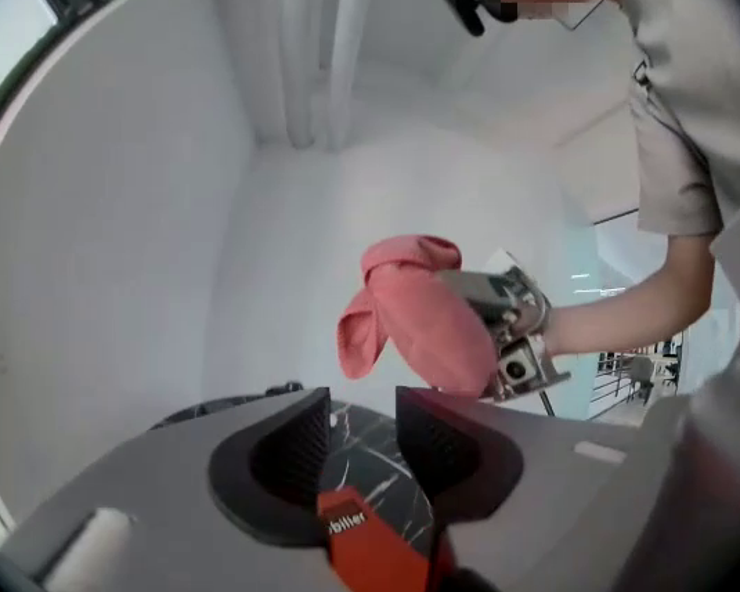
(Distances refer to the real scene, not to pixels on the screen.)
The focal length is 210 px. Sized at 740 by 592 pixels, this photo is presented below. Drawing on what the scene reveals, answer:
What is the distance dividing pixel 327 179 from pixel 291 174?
0.679 feet

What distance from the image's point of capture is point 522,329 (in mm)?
165

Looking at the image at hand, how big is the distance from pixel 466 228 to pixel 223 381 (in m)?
1.582

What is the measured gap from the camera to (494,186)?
114.0cm

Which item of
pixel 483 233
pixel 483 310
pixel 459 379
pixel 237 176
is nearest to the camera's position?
pixel 459 379

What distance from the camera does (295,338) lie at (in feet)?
3.245

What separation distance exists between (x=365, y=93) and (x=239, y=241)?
1354 millimetres

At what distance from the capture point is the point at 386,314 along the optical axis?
0.423 feet

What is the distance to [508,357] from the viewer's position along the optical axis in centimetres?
16.3

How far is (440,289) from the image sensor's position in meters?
0.126

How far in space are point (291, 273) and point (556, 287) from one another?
171.4cm

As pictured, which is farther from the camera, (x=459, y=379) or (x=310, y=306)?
(x=310, y=306)

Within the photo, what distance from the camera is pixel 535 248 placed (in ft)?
3.816

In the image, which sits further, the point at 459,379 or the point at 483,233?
the point at 483,233

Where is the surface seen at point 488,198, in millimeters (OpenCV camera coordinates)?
(747, -605, 1128)

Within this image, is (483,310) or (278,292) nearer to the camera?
(483,310)

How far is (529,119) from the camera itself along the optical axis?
1302mm

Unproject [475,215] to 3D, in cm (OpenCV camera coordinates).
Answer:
(62.4, -47.5, 111.0)

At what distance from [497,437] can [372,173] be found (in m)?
1.245

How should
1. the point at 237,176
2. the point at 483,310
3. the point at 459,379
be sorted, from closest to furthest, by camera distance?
1. the point at 459,379
2. the point at 483,310
3. the point at 237,176

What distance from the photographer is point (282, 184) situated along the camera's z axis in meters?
1.006

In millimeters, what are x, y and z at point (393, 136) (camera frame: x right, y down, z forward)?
(149, -992, 1093)

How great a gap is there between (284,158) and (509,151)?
1583 millimetres
